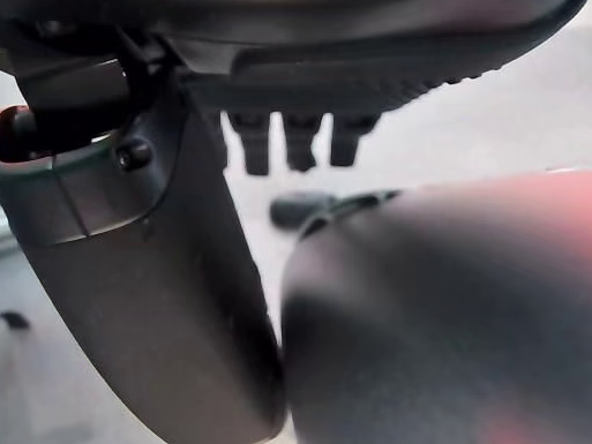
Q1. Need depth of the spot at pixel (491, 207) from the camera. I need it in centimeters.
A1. 8.4 centimeters.

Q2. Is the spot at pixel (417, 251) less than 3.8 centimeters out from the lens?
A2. No.

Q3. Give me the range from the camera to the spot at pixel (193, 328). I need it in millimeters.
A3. 66 millimeters.

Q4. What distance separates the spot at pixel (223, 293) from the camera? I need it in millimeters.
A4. 67 millimeters.

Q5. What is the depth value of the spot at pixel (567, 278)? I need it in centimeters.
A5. 9.2 centimeters.

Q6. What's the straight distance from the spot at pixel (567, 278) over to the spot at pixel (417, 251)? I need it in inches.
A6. 1.6 inches.

